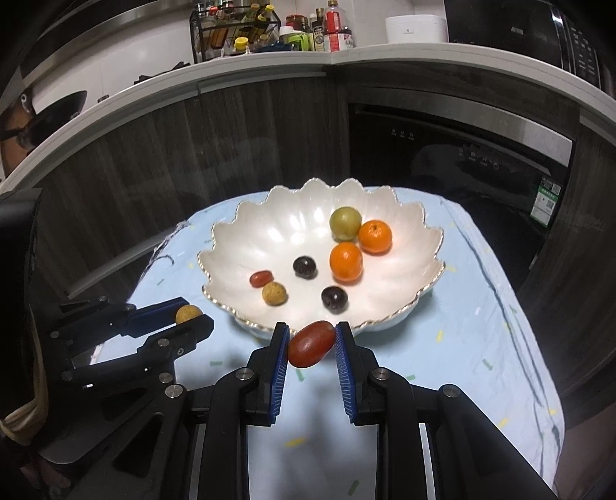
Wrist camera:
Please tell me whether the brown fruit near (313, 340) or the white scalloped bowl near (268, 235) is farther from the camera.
the white scalloped bowl
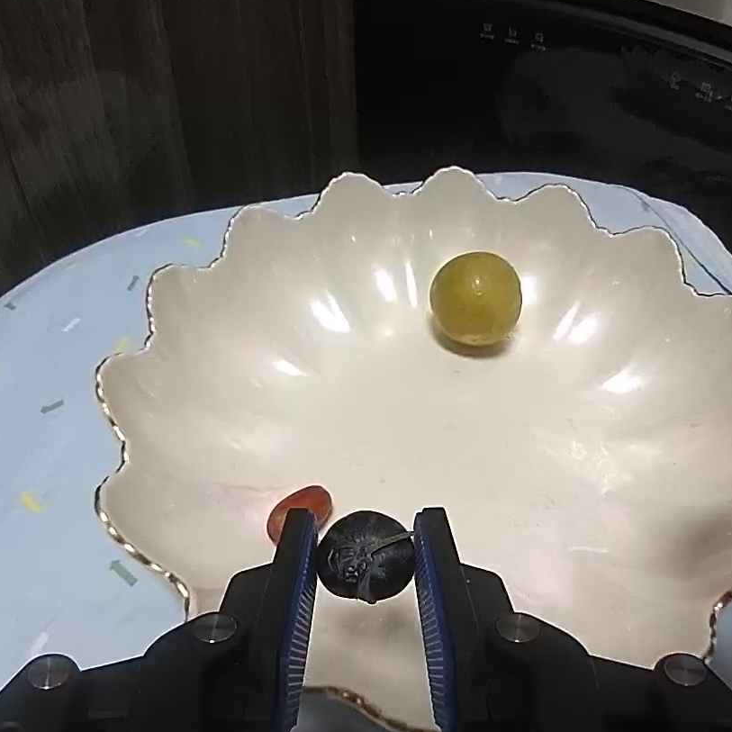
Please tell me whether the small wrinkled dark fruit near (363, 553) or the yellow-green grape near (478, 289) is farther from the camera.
the yellow-green grape
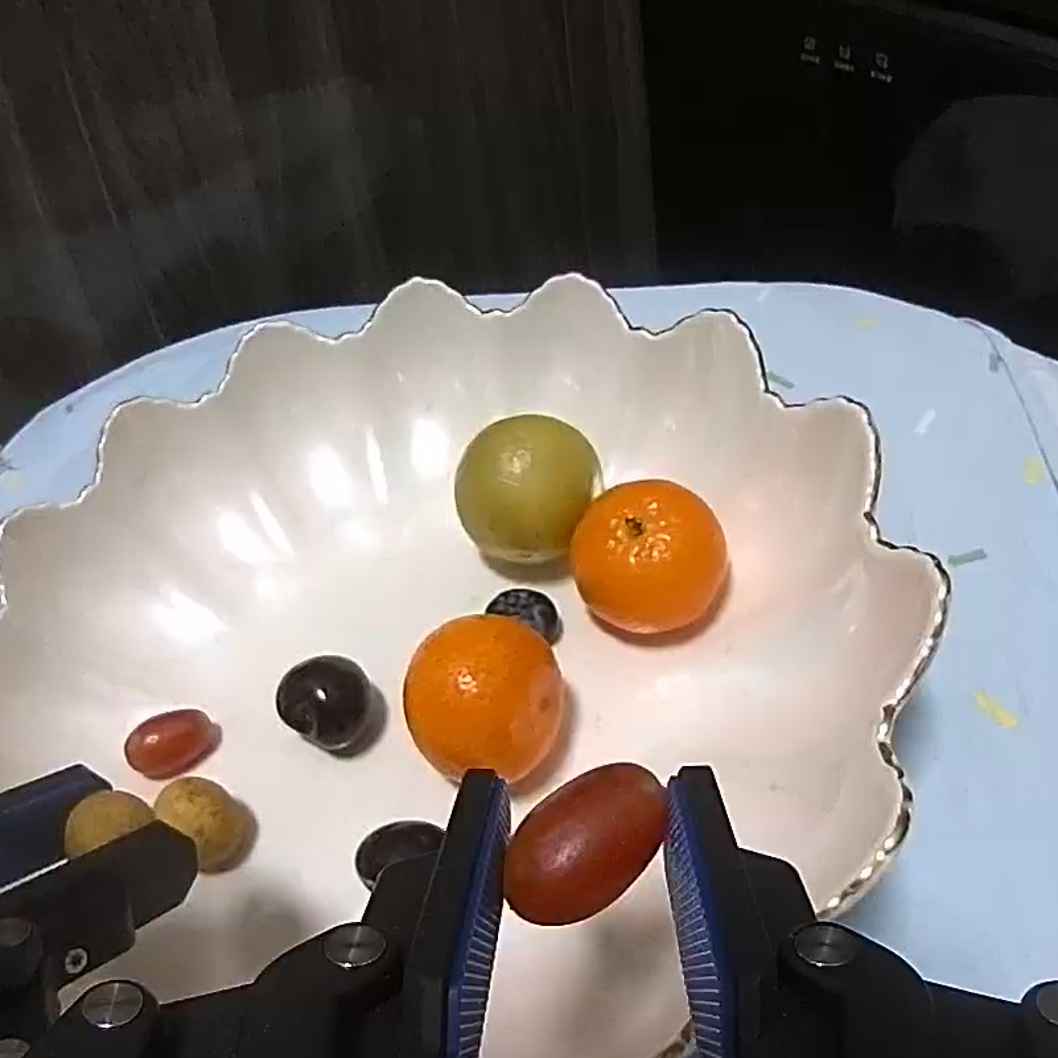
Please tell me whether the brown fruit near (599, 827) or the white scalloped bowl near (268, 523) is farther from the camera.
the white scalloped bowl
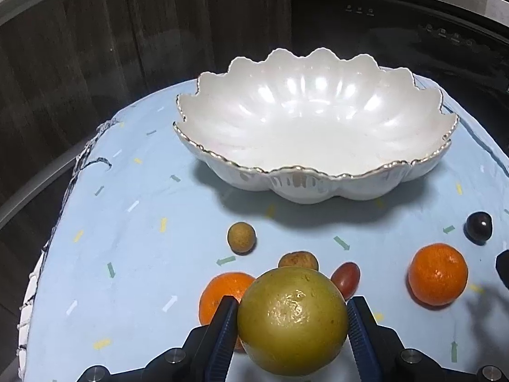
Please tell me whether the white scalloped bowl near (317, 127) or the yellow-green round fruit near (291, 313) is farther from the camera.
the white scalloped bowl
